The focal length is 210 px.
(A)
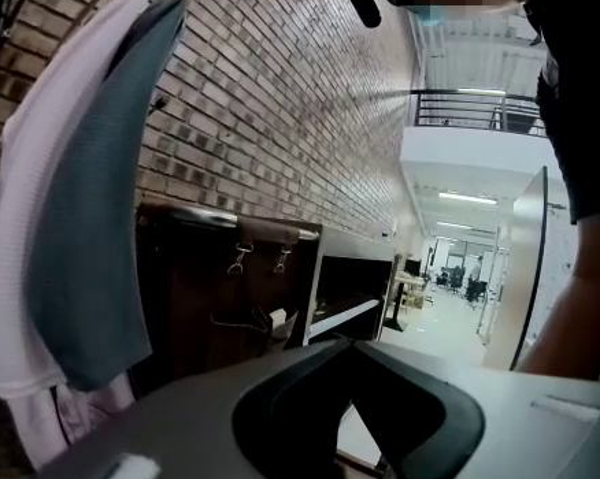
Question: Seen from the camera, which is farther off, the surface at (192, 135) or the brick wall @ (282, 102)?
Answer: the brick wall @ (282, 102)

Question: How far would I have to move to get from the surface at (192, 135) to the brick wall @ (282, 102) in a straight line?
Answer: 19.6 in

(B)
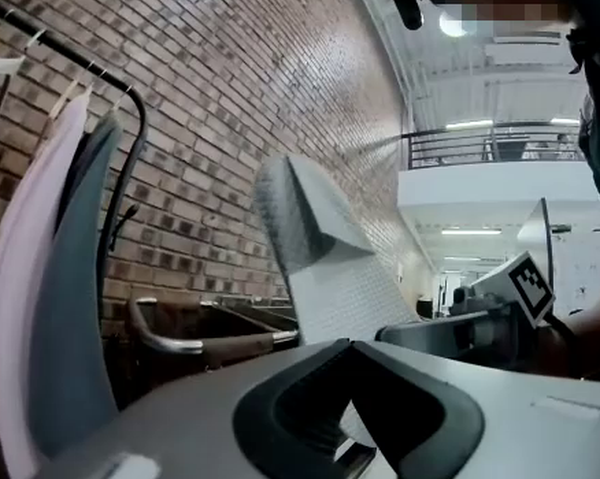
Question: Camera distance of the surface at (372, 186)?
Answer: 85.3 in

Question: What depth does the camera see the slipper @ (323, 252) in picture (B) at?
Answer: 7.6 in

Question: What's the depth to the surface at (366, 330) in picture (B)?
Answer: 6.7 in

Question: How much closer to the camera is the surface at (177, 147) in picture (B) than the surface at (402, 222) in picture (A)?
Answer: 119.7 in

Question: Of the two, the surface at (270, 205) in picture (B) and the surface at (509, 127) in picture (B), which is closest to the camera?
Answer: the surface at (270, 205) in picture (B)

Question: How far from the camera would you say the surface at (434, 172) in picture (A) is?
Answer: 114.5 in

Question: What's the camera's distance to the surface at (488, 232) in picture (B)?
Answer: 122.4 in

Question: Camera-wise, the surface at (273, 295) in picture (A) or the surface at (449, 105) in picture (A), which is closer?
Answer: the surface at (273, 295) in picture (A)

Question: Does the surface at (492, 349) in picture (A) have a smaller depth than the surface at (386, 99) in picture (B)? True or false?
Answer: true

